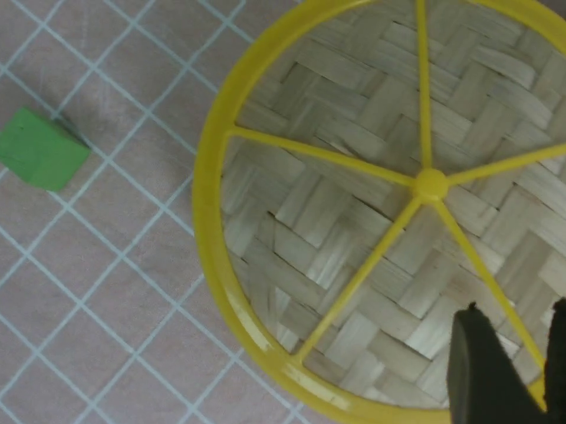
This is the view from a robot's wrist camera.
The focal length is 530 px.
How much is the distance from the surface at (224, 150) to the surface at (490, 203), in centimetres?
12.7 centimetres
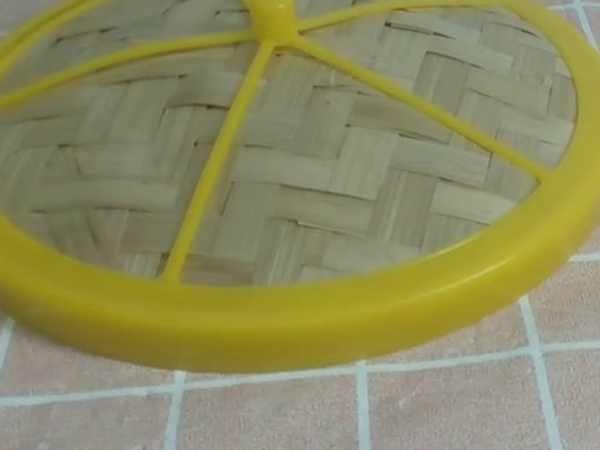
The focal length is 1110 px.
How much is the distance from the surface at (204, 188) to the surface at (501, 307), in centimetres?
9.1 centimetres
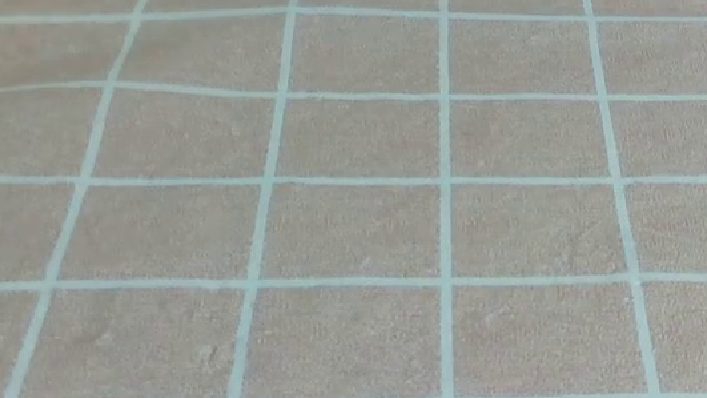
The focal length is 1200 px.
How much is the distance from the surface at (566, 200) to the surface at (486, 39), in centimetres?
8.2 centimetres
